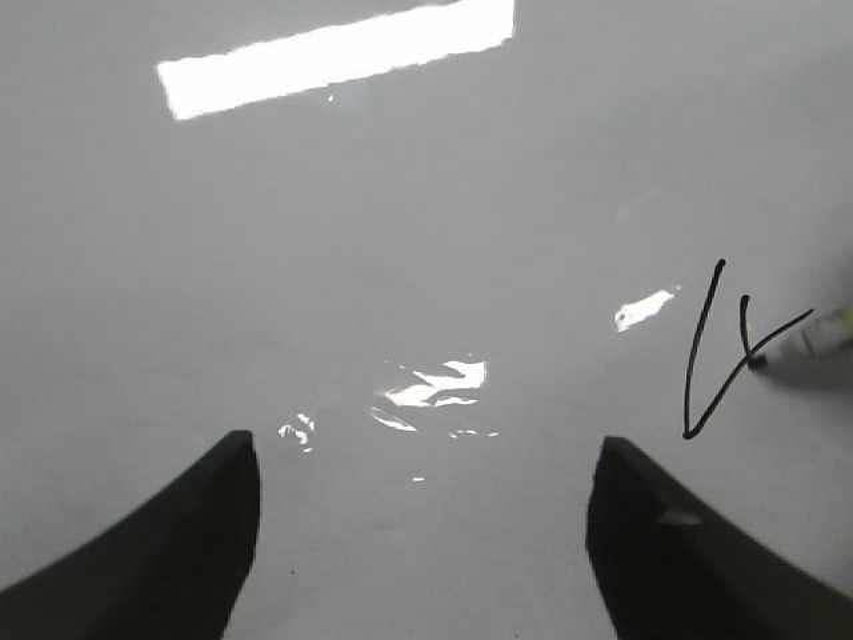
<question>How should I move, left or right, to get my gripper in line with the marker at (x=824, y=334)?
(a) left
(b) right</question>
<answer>(b) right</answer>
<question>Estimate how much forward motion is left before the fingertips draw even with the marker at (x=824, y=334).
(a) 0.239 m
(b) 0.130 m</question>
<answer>(b) 0.130 m</answer>
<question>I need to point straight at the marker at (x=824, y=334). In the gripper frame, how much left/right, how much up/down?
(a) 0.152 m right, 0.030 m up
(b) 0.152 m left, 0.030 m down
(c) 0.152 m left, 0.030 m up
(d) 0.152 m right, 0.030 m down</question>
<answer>(d) 0.152 m right, 0.030 m down</answer>
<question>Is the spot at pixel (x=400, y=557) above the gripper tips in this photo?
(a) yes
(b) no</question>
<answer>(b) no</answer>
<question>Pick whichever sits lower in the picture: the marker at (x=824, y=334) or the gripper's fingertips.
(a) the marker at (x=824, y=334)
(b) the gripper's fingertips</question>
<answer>(b) the gripper's fingertips</answer>
